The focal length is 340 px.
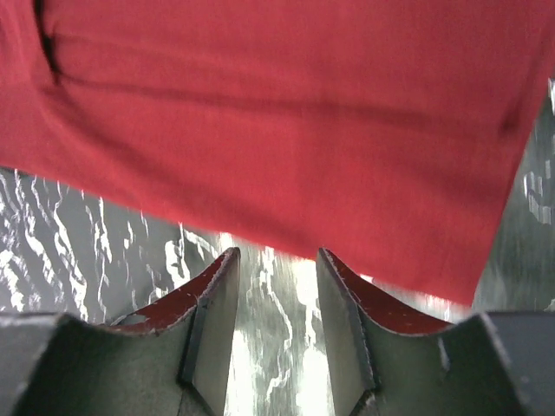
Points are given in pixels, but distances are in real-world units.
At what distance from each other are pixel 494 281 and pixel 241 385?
237 mm

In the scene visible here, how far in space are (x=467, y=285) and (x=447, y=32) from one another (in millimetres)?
147

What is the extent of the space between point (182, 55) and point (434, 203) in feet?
0.667

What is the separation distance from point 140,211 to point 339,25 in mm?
225

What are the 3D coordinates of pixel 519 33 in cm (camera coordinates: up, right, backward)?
(8.8, 11.8, -16.6)

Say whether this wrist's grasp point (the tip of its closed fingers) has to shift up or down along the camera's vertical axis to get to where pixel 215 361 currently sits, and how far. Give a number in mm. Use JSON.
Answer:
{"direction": "down", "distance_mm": 24}

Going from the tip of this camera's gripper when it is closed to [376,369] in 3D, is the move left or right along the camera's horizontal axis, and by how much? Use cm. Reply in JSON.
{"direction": "right", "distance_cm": 1.9}

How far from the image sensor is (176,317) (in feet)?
0.253

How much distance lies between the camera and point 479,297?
207 millimetres

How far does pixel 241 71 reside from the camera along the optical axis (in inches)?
9.18

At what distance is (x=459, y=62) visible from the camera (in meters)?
0.180

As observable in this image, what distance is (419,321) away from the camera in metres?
0.071

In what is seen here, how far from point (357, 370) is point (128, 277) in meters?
0.322

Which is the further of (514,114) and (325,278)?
(514,114)

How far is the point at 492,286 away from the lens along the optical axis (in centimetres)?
20.3

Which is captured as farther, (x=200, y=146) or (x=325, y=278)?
(x=200, y=146)

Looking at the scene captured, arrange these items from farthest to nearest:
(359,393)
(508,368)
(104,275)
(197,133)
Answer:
(104,275) > (197,133) > (359,393) > (508,368)

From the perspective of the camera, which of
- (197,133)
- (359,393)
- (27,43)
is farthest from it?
(27,43)

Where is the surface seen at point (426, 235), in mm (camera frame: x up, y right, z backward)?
(-15, 90, -211)

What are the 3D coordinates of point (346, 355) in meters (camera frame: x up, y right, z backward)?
(-0.037, 0.017, -0.087)

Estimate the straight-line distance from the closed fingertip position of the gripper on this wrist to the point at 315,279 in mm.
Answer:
112

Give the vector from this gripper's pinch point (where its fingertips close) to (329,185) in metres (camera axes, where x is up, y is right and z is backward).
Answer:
(0.037, 0.034, -0.079)

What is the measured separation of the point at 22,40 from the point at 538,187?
1.380 ft

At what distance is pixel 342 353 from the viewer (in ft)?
0.304

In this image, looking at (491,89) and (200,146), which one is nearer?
(491,89)

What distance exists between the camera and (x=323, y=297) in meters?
0.129

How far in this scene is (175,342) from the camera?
0.061 m
